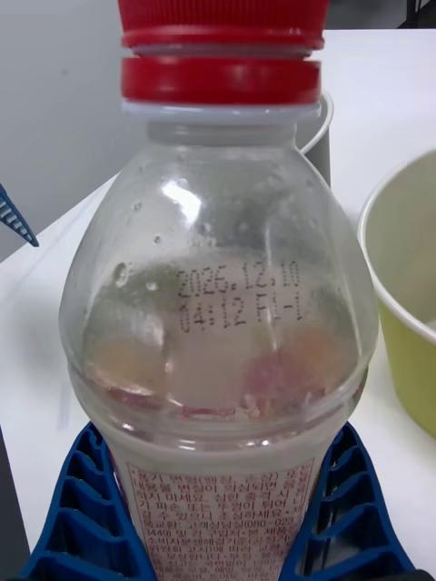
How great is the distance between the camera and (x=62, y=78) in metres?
1.481

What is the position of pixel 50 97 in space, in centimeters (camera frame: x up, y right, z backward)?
(82.7, -69.1, -148.9)

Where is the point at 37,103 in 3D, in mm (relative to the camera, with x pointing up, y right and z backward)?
(795, -737, -1472)

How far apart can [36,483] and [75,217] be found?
630 millimetres

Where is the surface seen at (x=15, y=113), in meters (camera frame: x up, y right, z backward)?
(0.739, -0.812, -1.444)

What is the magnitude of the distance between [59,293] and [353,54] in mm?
893

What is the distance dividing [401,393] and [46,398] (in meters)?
0.494

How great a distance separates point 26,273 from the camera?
802mm

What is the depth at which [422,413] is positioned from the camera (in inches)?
13.21

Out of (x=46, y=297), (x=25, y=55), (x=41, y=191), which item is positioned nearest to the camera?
(x=46, y=297)

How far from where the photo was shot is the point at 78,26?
1435 millimetres

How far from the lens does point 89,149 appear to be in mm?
1669

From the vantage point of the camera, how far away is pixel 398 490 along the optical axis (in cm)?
33.8

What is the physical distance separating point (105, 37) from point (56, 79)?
27.9 centimetres

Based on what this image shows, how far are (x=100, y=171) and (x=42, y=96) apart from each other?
1.268 ft

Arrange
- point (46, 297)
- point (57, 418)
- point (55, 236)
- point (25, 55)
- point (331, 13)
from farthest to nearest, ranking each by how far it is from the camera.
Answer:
point (331, 13), point (25, 55), point (55, 236), point (46, 297), point (57, 418)

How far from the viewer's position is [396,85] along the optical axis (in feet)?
2.377

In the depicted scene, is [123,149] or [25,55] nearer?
[25,55]

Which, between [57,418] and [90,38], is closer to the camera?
[57,418]

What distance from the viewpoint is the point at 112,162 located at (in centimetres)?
175.8

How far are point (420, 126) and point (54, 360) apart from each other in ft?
2.489

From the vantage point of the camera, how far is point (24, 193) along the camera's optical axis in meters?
1.596

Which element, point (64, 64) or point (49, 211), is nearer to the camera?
point (64, 64)
